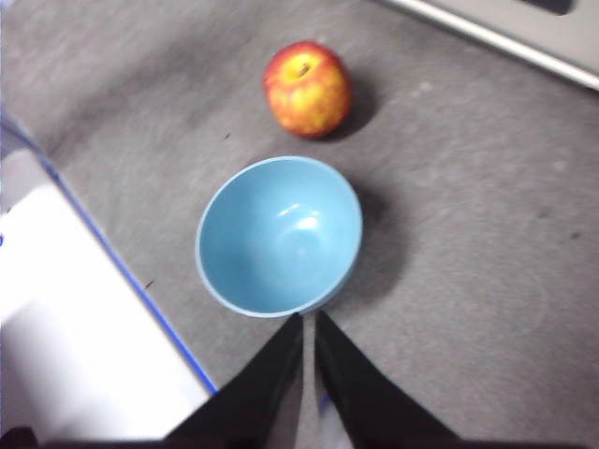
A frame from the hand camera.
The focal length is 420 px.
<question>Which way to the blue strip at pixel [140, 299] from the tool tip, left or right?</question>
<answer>left</answer>
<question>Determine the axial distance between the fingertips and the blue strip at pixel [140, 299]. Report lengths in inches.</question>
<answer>8.4in</answer>
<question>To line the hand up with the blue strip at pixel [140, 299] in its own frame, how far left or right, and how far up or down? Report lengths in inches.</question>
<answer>5.6in to the left and 4.8in down</answer>
